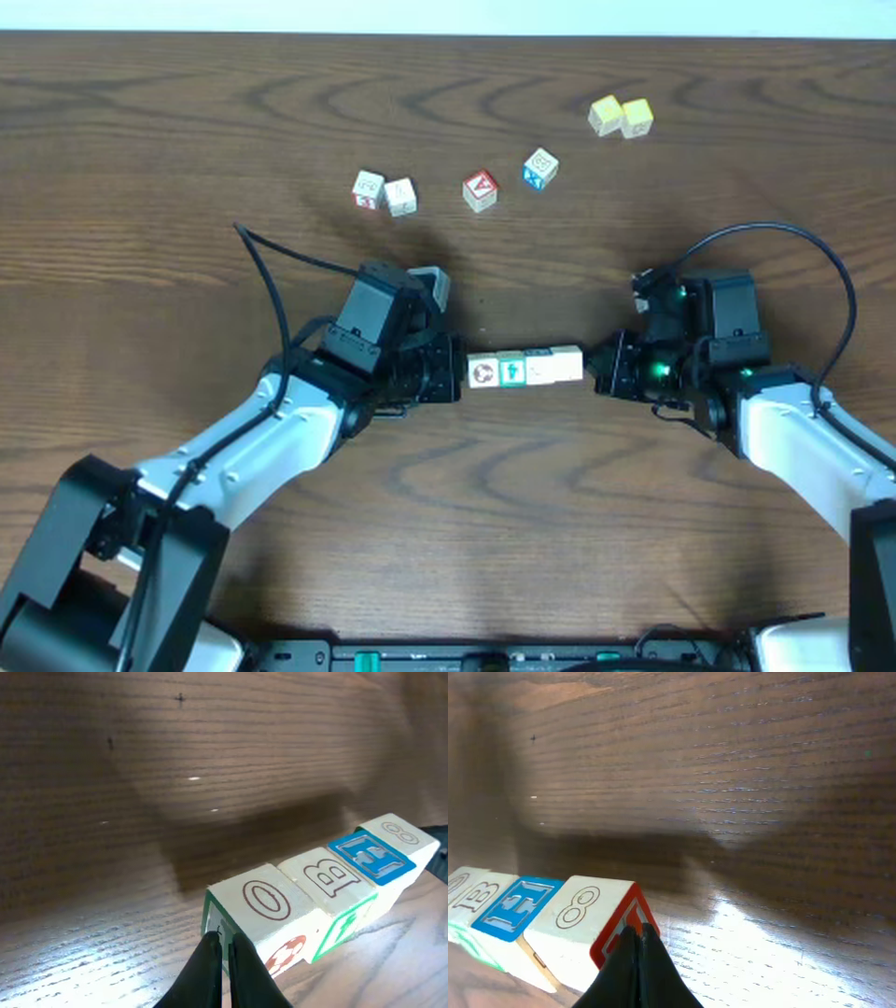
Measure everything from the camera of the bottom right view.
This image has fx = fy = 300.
* **Euclidean distance to the blocks at 522,909 from fingertips (meters):** 0.045
